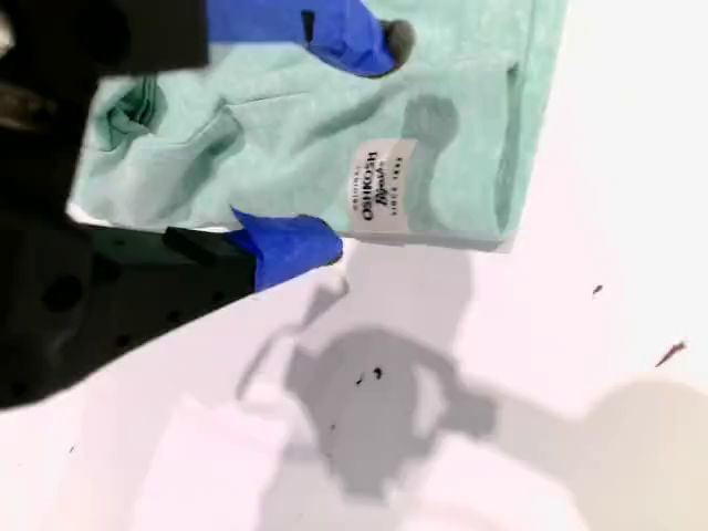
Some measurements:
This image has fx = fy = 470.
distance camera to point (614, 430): 11 centimetres.
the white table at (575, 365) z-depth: 11 centimetres.
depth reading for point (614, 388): 11 centimetres.
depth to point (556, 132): 12 centimetres.
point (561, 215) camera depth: 11 centimetres.
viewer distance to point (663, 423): 10 centimetres.
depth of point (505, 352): 12 centimetres.
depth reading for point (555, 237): 11 centimetres.
